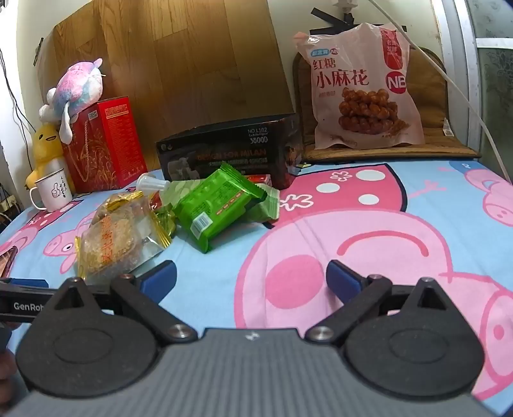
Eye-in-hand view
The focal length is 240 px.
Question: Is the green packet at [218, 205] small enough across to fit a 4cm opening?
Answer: no

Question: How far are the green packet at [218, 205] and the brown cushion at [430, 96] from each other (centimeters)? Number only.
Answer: 52

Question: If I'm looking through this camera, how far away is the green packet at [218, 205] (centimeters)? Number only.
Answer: 22

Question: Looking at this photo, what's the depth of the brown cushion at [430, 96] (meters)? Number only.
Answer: 0.38

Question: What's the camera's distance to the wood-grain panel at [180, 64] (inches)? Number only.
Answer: 17

